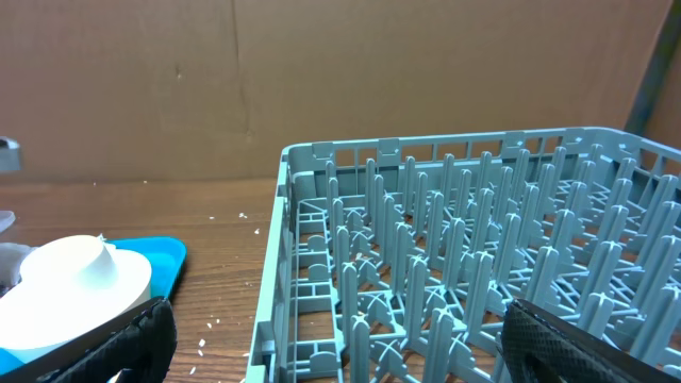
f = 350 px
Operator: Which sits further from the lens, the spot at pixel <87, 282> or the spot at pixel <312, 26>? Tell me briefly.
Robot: Probably the spot at pixel <312, 26>.
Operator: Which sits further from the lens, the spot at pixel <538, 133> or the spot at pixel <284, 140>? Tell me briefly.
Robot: Probably the spot at pixel <284, 140>.
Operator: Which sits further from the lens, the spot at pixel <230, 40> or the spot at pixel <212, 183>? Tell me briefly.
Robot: Probably the spot at pixel <212, 183>.
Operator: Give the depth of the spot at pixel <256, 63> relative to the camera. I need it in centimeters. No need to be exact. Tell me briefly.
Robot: 56 cm.
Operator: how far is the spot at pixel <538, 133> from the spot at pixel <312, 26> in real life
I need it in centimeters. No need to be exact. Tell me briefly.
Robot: Somewhere around 38 cm.
